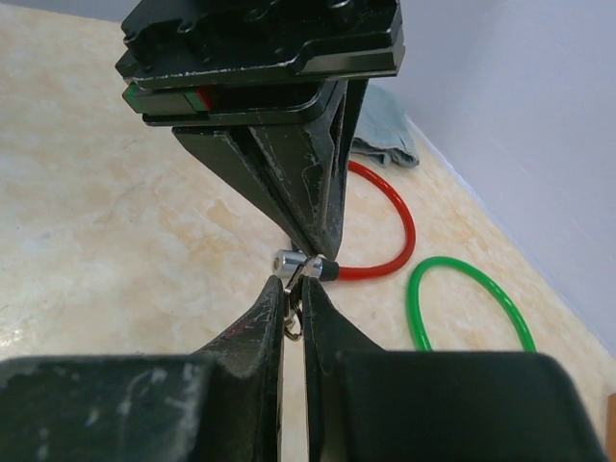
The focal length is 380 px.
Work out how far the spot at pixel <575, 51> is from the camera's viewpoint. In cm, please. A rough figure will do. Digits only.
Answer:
51
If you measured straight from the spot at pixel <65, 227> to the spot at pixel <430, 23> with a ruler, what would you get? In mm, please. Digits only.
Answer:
648
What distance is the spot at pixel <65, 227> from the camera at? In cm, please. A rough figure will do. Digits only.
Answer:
28
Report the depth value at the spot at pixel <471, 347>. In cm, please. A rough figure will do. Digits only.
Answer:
41
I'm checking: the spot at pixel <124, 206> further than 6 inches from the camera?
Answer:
Yes.
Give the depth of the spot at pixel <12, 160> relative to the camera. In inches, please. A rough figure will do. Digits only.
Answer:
12
